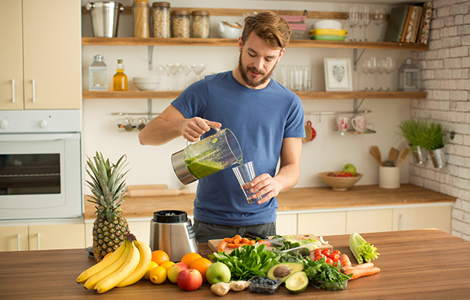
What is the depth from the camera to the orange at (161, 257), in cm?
163.2
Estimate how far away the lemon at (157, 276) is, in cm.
153.5
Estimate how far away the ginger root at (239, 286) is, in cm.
148.1
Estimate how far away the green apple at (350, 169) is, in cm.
386.5
